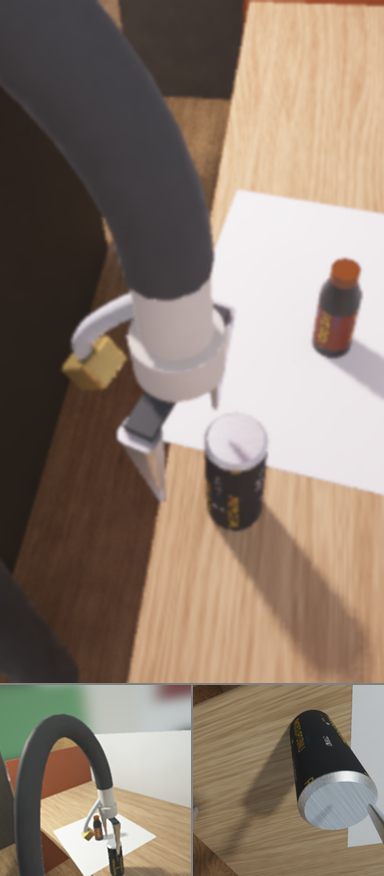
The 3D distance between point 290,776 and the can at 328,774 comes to 0.162 m.
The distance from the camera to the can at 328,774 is 0.107 m.
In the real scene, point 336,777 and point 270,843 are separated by 0.297 m, point to point.
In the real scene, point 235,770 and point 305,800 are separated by 0.169 m, point to point.
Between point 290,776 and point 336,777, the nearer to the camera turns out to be point 336,777.
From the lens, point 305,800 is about 0.115 m away.
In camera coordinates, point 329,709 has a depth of 0.212 m.
